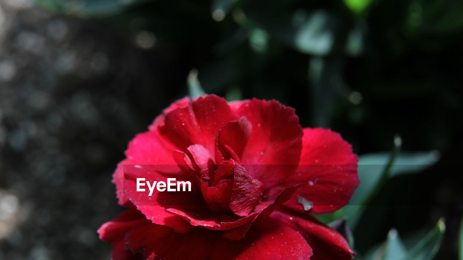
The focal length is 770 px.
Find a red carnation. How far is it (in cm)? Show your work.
Position in the image: (232, 199)
Edge pixels: (99, 230), (356, 186)
Size in pixels = √((356 - 99)² + (230 - 186)²) = 261 px
Real size ≈ 4.5 cm
Distance = focal length × real size / size in pixels = 770 × 4.5 / 261 = 13.3 cm
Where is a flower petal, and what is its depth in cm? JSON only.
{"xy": [259, 252], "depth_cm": 12.7}
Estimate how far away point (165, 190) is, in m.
0.13
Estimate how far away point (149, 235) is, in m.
0.13
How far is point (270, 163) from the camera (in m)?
0.14
